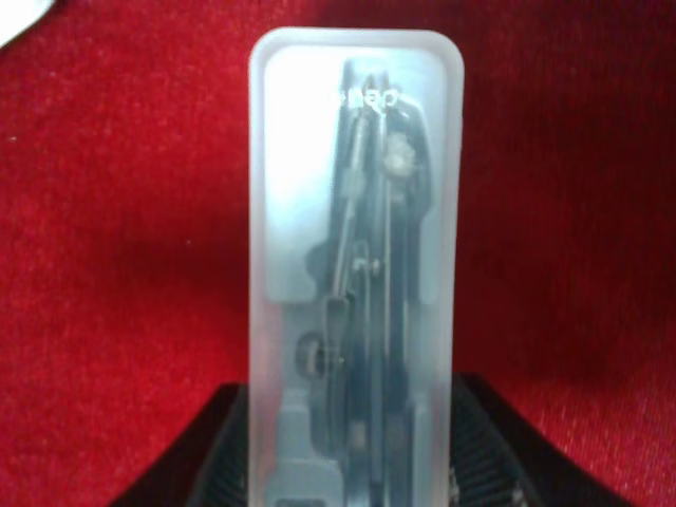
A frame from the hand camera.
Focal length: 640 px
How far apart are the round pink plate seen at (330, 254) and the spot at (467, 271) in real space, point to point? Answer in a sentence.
I don't see a round pink plate.

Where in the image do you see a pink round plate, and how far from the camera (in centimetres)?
I don't see any pink round plate in this image.

camera to the case distance pls
Answer in a sentence.
I'd estimate 10.8 centimeters.

what depth is the spot at (239, 17) at
Answer in a sentence.
The spot at (239, 17) sits about 12.9 centimeters away.

